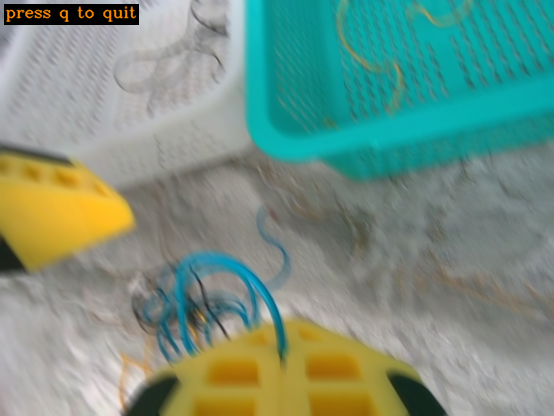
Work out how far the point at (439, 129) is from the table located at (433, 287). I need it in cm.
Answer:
11.5 centimetres
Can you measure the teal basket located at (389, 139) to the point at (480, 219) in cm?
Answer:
11.6 centimetres
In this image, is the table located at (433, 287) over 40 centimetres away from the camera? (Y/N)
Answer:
N
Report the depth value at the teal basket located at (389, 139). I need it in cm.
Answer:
14.9 centimetres
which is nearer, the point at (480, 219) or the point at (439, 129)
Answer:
the point at (439, 129)
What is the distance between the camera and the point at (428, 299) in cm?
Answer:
21.3 centimetres
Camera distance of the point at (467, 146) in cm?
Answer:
20.7 centimetres
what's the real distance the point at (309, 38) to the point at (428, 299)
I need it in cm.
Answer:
23.0 centimetres
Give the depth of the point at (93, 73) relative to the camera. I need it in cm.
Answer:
40.7 centimetres
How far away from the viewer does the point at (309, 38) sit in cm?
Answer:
29.2 centimetres
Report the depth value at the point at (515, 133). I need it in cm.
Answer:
19.6 centimetres
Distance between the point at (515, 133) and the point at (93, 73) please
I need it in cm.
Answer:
43.7 centimetres
